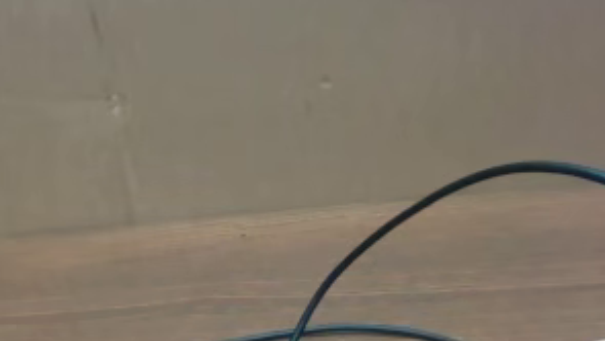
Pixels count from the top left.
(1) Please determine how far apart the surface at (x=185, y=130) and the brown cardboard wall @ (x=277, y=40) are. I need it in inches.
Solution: about 4.5 in
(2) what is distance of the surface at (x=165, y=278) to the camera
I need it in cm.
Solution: about 53.6 cm
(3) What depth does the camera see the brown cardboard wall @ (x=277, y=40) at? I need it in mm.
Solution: about 586 mm
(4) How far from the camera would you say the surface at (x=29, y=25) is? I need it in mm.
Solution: about 577 mm
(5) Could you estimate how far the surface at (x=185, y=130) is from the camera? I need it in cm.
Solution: about 60.9 cm
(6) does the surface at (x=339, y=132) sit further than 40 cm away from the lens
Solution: yes
